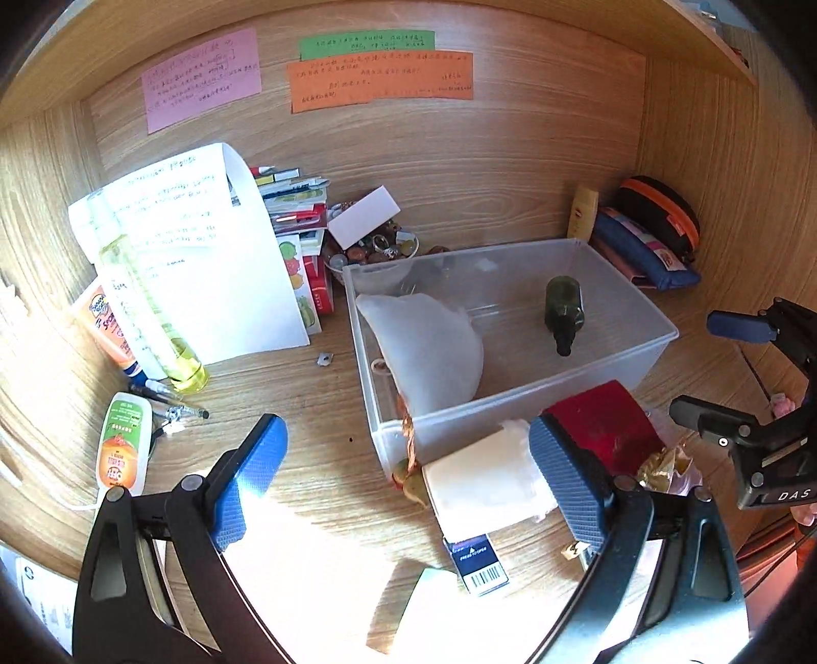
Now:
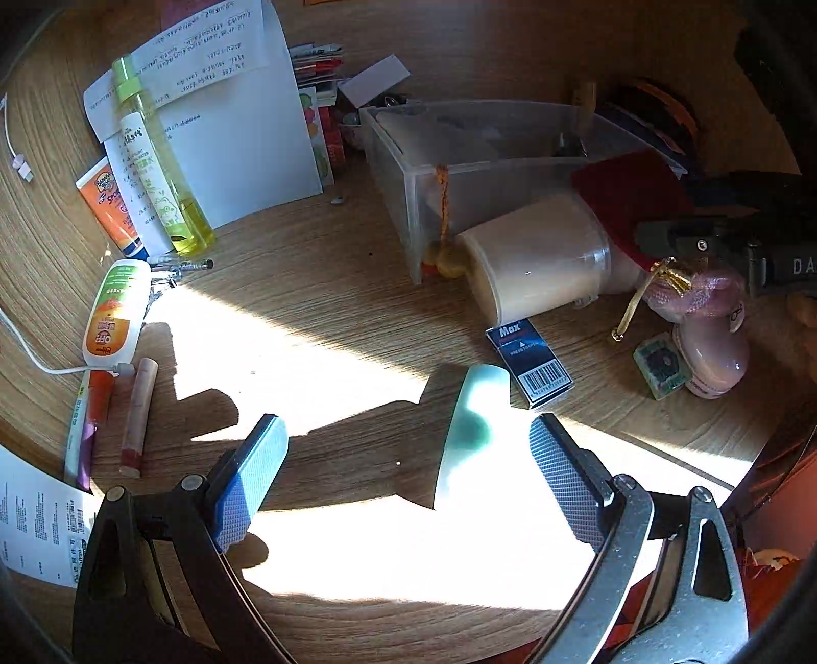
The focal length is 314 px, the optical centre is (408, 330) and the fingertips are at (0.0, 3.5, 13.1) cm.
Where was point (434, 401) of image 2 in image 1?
[396, 588]
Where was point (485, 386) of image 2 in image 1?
[433, 589]
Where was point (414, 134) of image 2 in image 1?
[394, 328]
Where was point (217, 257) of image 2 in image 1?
[212, 406]
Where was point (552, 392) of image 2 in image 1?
[491, 587]
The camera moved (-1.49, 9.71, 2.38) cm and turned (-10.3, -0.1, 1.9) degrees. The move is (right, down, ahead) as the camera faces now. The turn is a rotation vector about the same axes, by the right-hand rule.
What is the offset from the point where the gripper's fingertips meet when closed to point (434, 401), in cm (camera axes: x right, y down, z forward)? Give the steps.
In image 1: (396, 588)
Lens distortion: too large to triangulate
Estimated depth: about 15.0 cm
Right of the camera = (x - centre x) * depth / focal length = (434 - 408) * 15.0 / 314 = 1.2 cm
Down from the camera = (y - centre y) * depth / focal length = (401 - 330) * 15.0 / 314 = 3.4 cm
From the fingertips = (right, down, depth) - fingertips = (1.2, 3.4, 15.0) - (0.0, 3.5, 13.1) = (1.2, -0.1, 1.9) cm
Would the fingertips close on that exact spot? no
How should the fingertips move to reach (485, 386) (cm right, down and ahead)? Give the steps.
In image 1: (433, 589)
Lens distortion: too large to triangulate
Estimated depth: about 13.6 cm
Right of the camera = (x - centre x) * depth / focal length = (485 - 408) * 13.6 / 314 = 3.3 cm
Down from the camera = (y - centre y) * depth / focal length = (386 - 330) * 13.6 / 314 = 2.4 cm
From the fingertips = (right, down, depth) - fingertips = (3.3, 2.4, 13.6) - (0.0, 3.5, 13.1) = (3.3, -1.1, 0.5) cm
Would the fingertips close on that exact spot? maybe
